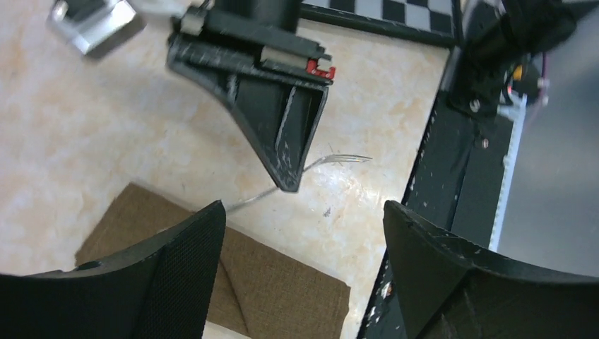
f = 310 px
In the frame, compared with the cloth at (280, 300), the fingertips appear higher.
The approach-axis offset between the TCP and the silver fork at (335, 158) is 16.3 centimeters.
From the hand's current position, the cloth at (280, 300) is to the left.
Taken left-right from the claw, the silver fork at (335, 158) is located 3.7 centimeters right.
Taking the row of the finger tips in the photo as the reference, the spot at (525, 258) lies below it.
